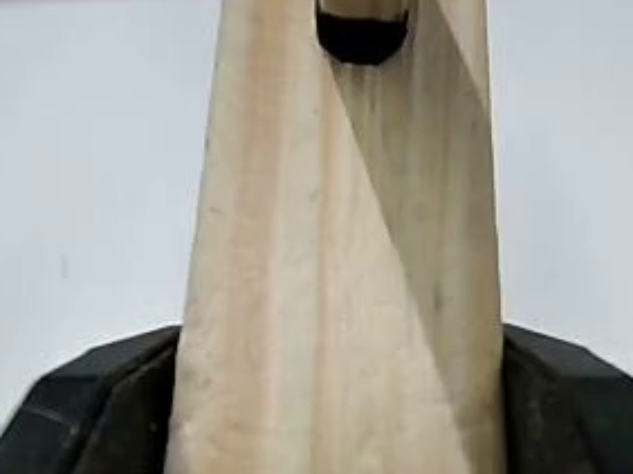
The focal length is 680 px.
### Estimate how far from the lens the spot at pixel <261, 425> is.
I'd say 80 millimeters.

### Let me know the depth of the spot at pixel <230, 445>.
Its depth is about 79 millimeters.

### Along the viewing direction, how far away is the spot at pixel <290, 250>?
91 millimeters from the camera.

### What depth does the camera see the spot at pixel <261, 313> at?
That's 87 millimeters.

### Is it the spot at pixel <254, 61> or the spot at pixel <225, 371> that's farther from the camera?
My answer is the spot at pixel <254, 61>.

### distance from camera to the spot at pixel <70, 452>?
63 millimeters from the camera.

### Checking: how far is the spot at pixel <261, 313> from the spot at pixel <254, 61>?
Straight line: 39 millimeters.

